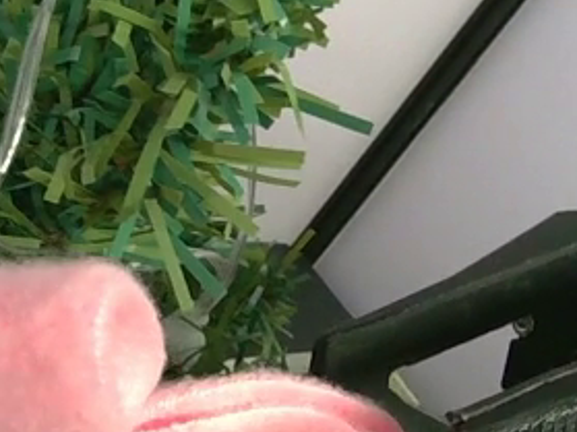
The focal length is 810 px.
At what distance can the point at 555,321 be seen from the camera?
6.64 inches

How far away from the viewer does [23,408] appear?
0.07 m

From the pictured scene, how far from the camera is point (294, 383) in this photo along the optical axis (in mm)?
109

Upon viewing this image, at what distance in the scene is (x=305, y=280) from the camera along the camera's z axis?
0.95 m

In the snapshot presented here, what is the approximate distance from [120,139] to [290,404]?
0.160 feet

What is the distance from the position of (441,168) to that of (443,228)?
0.07 meters

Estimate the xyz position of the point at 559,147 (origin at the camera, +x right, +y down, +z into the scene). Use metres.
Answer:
(0.285, -0.072, 0.868)

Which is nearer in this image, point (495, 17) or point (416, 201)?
point (495, 17)

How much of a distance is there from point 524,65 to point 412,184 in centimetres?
18.5

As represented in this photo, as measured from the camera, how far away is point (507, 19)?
909mm

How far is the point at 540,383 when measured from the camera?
0.11 meters

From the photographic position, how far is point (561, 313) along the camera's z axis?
0.17 m

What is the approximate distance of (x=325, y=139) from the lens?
3.018 feet

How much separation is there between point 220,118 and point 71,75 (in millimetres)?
26

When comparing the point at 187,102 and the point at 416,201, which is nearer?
the point at 187,102

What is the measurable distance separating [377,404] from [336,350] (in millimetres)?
12

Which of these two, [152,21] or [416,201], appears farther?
[416,201]

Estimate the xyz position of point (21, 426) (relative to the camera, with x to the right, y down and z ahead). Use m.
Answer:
(-0.025, 0.020, 0.075)

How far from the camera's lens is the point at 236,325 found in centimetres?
21.6

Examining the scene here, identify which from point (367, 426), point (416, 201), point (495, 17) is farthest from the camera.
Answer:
point (416, 201)

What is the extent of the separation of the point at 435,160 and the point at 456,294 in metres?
0.82

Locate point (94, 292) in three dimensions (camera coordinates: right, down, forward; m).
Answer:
(-0.019, 0.007, 0.077)

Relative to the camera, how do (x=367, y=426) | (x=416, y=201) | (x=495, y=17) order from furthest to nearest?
(x=416, y=201)
(x=495, y=17)
(x=367, y=426)
